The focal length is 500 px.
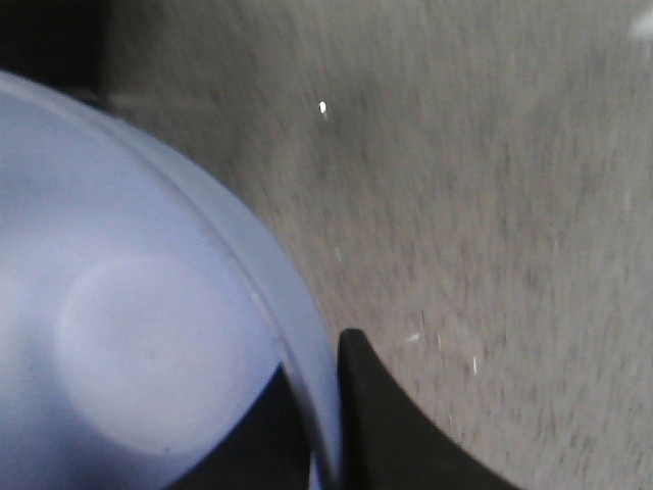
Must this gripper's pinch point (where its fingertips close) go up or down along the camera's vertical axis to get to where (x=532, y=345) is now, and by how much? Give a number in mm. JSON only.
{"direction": "down", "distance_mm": 29}

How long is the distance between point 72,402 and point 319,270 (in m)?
0.151

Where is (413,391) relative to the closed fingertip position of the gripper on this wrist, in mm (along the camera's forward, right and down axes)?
(154, 44, 53)

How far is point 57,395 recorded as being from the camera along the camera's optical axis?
5.77 inches

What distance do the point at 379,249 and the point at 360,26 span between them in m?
0.132

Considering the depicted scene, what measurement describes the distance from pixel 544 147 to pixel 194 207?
0.252 meters

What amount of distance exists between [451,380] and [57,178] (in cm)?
21.8

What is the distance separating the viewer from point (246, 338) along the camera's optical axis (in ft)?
0.455

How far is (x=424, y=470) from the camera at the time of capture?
64mm

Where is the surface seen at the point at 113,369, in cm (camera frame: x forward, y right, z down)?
(14.5, -6.2, 3.9)

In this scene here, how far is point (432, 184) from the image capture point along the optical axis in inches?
11.16

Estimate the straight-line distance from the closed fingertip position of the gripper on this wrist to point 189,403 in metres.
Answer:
0.050

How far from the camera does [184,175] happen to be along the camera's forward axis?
0.302 ft

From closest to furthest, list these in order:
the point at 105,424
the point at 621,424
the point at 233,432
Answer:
the point at 233,432 → the point at 105,424 → the point at 621,424

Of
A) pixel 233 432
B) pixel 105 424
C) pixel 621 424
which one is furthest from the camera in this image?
pixel 621 424

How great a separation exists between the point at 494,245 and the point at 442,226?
0.031 m

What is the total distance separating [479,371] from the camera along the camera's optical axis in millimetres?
273

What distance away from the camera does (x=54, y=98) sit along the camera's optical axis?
91 millimetres

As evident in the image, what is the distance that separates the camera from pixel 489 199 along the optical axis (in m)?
0.282

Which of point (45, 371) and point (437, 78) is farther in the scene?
point (437, 78)

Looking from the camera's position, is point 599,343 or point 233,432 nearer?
point 233,432

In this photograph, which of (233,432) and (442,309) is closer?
(233,432)

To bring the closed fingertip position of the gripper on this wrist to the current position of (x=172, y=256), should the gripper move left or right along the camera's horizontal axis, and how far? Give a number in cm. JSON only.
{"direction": "left", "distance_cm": 4.4}

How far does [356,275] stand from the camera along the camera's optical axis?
277 mm

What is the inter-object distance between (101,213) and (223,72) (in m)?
0.181

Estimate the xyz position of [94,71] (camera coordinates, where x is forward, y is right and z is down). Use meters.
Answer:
(0.289, -0.136, -0.093)

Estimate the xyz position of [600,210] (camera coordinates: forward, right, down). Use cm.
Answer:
(28.2, 15.1, -1.3)
